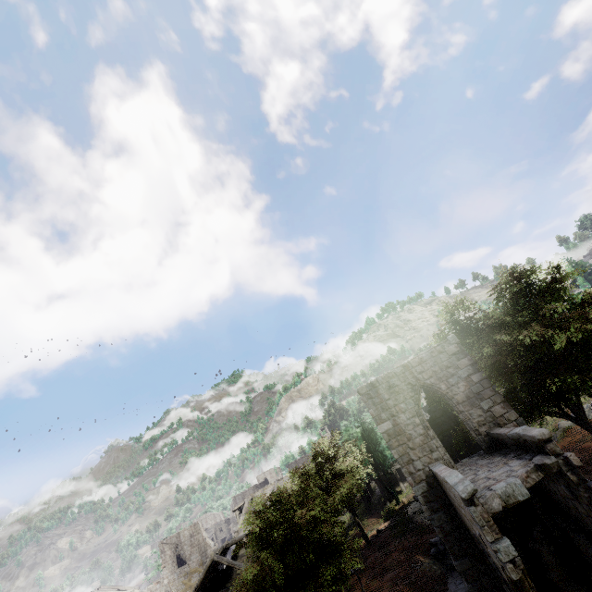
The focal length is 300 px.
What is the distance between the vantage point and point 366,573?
19.5 metres

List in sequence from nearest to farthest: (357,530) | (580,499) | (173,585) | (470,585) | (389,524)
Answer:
(580,499) → (470,585) → (389,524) → (357,530) → (173,585)

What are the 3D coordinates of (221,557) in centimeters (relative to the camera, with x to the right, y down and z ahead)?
(-645, 2264, 2564)

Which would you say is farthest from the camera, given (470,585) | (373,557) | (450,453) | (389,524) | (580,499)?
(389,524)

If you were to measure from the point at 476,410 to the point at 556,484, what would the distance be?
14.5 ft

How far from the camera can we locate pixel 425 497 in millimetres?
13578

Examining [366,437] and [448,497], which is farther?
[366,437]

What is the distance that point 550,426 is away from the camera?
23.8m

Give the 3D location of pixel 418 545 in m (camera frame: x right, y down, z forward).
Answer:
(8.06, 16.40, 19.47)

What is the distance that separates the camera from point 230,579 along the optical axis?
28.7 meters

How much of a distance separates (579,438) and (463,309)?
14.0 metres

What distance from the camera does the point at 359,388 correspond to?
16.2m

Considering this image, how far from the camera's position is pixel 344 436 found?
32688 millimetres

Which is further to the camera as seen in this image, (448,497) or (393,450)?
(393,450)

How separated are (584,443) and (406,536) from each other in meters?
13.5

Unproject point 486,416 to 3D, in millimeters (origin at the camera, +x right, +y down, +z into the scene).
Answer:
(9141, 5805, 14234)

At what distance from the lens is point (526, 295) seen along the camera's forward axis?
16.6 meters

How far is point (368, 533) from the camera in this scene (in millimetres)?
28391

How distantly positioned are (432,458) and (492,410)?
3703mm

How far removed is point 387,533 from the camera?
76.4 ft

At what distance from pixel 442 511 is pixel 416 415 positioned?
402 cm

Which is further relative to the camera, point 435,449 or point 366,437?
point 366,437

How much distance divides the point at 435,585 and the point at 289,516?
29.6ft
